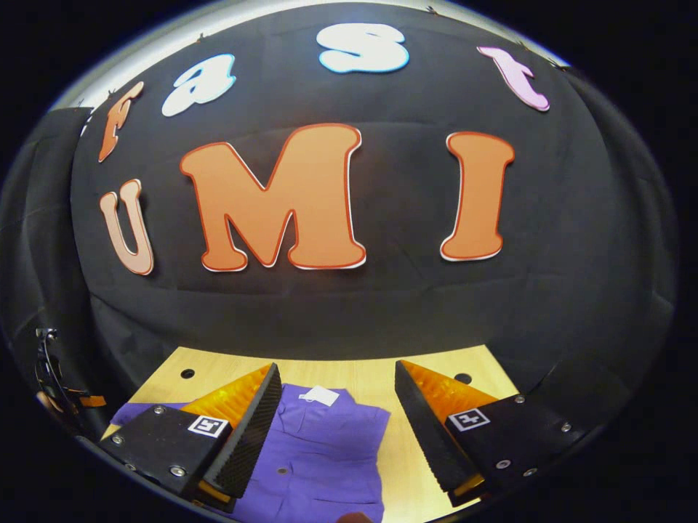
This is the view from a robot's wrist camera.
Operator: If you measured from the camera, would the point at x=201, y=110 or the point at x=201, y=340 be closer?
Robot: point at x=201, y=110
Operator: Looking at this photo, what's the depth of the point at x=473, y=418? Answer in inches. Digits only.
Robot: 2.5
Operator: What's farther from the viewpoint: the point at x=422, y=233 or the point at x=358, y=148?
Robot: point at x=422, y=233
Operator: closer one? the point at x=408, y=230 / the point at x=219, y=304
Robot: point at x=408, y=230
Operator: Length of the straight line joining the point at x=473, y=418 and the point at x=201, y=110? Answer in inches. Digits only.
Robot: 24.1
